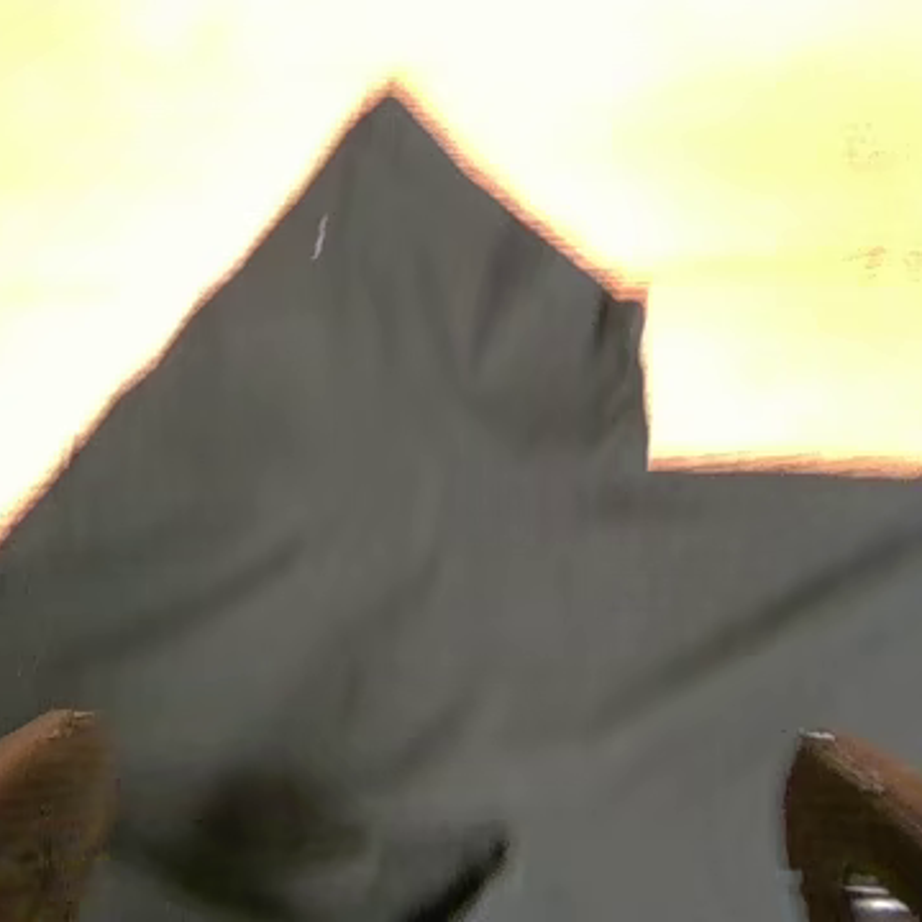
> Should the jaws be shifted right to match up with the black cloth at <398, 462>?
no
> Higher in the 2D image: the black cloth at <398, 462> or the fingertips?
the black cloth at <398, 462>
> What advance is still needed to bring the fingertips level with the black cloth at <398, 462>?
19.7 cm
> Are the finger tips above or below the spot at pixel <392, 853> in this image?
above
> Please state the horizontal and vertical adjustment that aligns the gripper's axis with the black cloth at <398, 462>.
left by 1.8 cm; down by 5.8 cm
